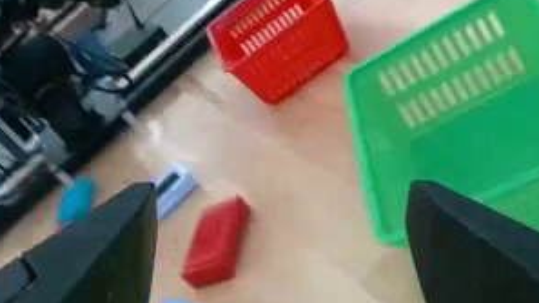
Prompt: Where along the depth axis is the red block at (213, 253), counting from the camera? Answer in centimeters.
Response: 38.4

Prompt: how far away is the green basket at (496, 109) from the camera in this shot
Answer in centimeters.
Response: 34.2

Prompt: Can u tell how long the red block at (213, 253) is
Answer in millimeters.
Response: 64

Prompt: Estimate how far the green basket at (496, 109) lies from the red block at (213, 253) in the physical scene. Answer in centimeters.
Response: 19.5

